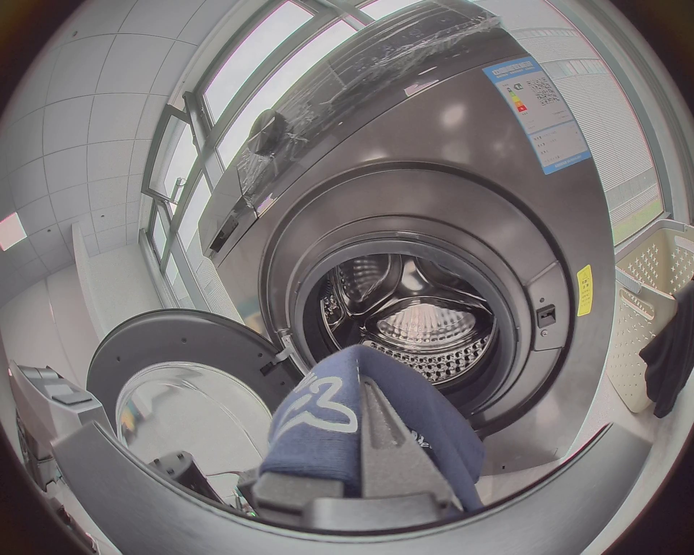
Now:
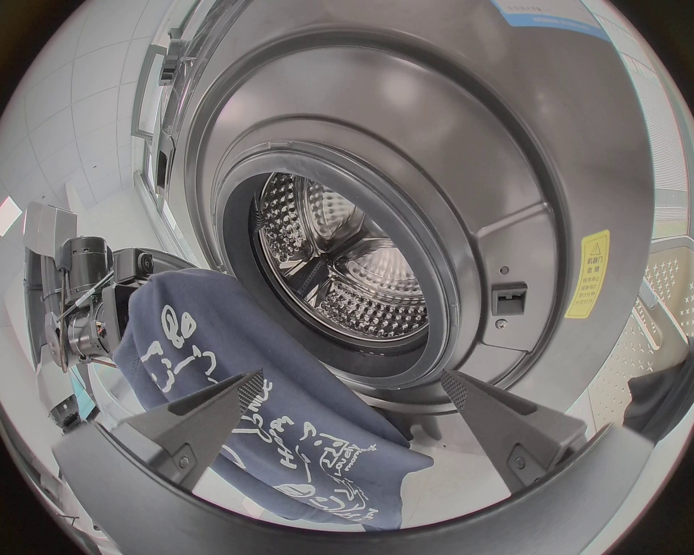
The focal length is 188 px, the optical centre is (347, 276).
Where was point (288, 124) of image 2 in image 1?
[413, 220]
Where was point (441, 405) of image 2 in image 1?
[504, 419]
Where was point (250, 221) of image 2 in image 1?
[320, 287]
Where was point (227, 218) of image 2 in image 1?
[314, 284]
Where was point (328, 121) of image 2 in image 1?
[445, 223]
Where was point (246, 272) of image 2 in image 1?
[310, 335]
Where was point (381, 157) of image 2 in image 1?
[477, 247]
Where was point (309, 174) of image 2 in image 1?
[429, 255]
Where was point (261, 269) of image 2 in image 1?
[319, 332]
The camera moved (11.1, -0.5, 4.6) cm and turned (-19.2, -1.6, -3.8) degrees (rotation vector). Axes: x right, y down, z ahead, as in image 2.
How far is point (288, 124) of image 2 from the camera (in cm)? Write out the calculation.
Same point in image 1: (413, 220)
Lens distortion: too large to triangulate
Depth ≈ 9.8 cm
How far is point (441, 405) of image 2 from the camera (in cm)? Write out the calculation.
Same point in image 1: (504, 419)
Lens distortion: too large to triangulate
Depth ≈ 19.3 cm
